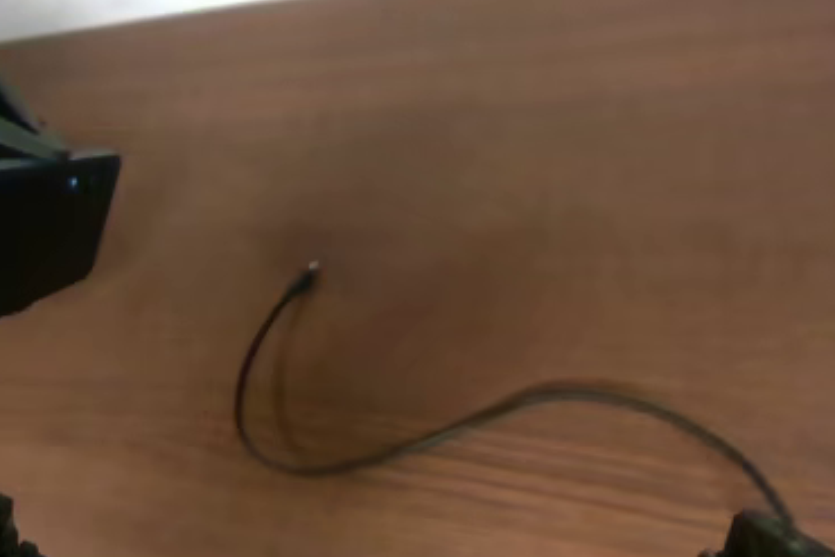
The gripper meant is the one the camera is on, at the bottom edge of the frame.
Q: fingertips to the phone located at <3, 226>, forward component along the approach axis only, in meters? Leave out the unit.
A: 0.22
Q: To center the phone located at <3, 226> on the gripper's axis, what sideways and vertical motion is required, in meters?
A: left: 0.16; down: 0.04
